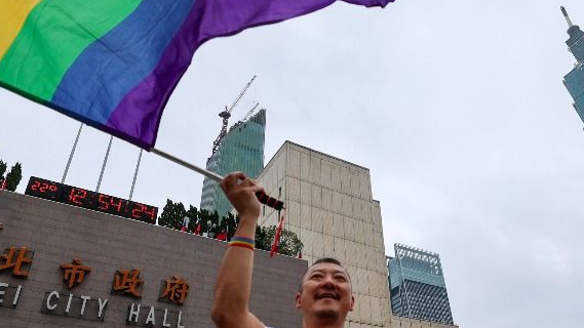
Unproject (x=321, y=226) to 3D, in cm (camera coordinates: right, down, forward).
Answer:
(292, 565, 4878)

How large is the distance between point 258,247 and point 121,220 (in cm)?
787

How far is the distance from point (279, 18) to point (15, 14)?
1.80m

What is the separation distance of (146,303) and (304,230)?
2712 centimetres

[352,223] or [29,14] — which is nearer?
[29,14]

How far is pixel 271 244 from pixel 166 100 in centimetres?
2496

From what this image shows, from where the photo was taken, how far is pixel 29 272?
64.2 feet

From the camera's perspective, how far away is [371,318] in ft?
144

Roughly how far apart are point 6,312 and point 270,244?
13314 millimetres

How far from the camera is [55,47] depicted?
3.50 meters

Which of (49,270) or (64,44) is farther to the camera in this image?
(49,270)

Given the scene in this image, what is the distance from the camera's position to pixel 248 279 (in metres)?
2.08

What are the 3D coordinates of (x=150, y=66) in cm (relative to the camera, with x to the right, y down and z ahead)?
(-98, -69, 368)

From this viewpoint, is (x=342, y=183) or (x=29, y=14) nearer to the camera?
(x=29, y=14)

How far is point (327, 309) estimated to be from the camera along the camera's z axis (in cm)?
252

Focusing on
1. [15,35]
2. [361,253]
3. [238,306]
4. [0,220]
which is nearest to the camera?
[238,306]

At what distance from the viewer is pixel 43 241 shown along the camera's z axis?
66.9 ft

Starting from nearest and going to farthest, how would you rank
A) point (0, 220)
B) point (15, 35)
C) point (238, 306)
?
point (238, 306) → point (15, 35) → point (0, 220)

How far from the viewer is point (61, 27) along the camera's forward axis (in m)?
3.57

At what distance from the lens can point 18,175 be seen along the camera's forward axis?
21939 mm

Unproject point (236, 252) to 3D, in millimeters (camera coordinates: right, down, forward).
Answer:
(-215, 353, 2179)

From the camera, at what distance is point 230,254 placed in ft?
7.12

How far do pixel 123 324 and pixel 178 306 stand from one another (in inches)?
89.9
